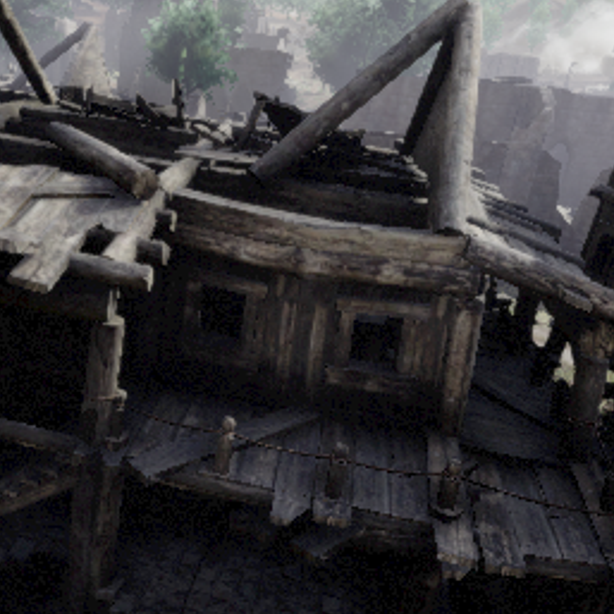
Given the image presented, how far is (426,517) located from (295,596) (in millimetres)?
2859

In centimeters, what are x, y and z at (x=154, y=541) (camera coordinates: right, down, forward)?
(-262, 402, 1249)

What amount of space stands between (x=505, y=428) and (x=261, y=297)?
4796mm

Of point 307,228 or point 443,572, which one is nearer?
point 443,572

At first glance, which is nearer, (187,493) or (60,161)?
(187,493)

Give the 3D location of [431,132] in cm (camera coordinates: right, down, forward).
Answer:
(227, -334, 1629)

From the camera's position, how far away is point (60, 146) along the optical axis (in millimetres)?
13667

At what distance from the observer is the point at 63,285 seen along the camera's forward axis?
9.69 m

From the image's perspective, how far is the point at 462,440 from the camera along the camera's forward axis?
12.5 meters

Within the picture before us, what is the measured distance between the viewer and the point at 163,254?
10.2 meters

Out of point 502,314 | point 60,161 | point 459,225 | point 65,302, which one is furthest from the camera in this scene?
point 502,314

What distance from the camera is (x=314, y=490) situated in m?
10.4

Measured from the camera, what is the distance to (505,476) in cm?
1220

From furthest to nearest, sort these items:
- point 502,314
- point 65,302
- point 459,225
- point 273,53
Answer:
point 273,53 > point 502,314 > point 459,225 > point 65,302

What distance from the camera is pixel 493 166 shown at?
1283 inches

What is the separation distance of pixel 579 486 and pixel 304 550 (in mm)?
4513

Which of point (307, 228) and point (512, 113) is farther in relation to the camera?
point (512, 113)

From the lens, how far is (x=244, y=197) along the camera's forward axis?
46.1ft

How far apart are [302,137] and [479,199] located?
4072mm

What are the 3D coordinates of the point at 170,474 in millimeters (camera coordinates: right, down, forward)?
(-1868, 2287, 10074)

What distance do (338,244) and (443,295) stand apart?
66.5 inches

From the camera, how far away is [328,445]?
11.6 metres

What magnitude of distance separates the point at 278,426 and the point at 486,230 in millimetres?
5009
